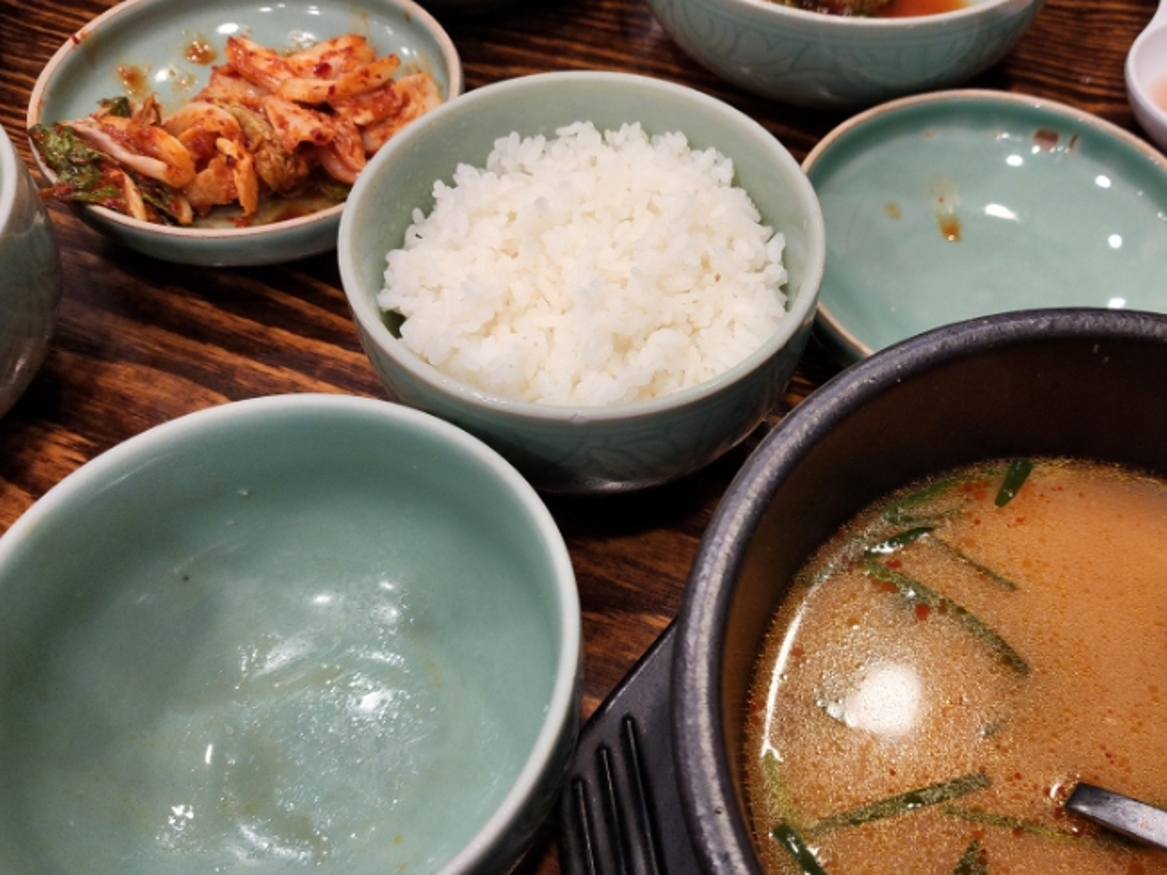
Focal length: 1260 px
**If you measured from the camera, would the celadon saucer at pixel (1002, 219) or the celadon rice bowl at pixel (587, 269) be closer?
A. the celadon rice bowl B. the celadon saucer**
A.

**Out of the bowl of white rice at pixel (587, 273) and the shallow celadon plate at pixel (185, 61), which one is the farther away?
A. the bowl of white rice B. the shallow celadon plate**
B.

**Seen from the camera, which is farther off, pixel (189, 345) or pixel (1094, 477)?
A. pixel (1094, 477) B. pixel (189, 345)**
B.

**How far back from the lens is pixel (621, 36)?
A. 74 cm B. 38 cm**
B.

**If I'm looking through this camera, how far away is pixel (904, 144)?
A. 35 cm B. 60 cm C. 103 cm D. 177 cm**
A.

**How far are the shallow celadon plate at pixel (185, 61) and the celadon rice bowl at pixel (587, 269) from each other?
A. 30 cm B. 4 cm C. 8 cm D. 15 cm**
D.

